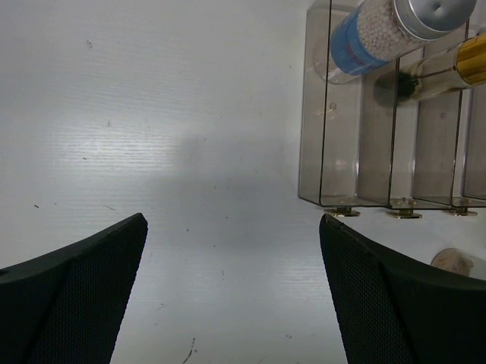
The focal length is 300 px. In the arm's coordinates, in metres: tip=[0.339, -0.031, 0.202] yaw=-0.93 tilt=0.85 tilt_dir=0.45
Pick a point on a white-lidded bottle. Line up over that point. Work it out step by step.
White-lidded bottle: pixel (383, 29)
Going straight down, the gripper lands at: (203, 191)
Error right in the image ≈ 0.131 m
Error up in the image ≈ 0.133 m
Image right, in the arm's axes = (cos(yaw), sin(yaw)) = (cos(-0.93), sin(-0.93)) = (0.598, -0.802)
Image up, in the arm's axes = (-sin(yaw), cos(yaw)) = (0.802, 0.598)
Move = error right × image right + error up × image up = 0.131 × (0.598, -0.802) + 0.133 × (0.802, 0.598) = (0.185, -0.026) m
Goal = tip + move = (0.339, -0.031) + (0.185, -0.026) = (0.524, -0.057) m
Length of the move = √(0.185² + (-0.026)²) = 0.187 m
Lined up before moving (within 0.02 m)? 0.187 ≥ 0.02, so no
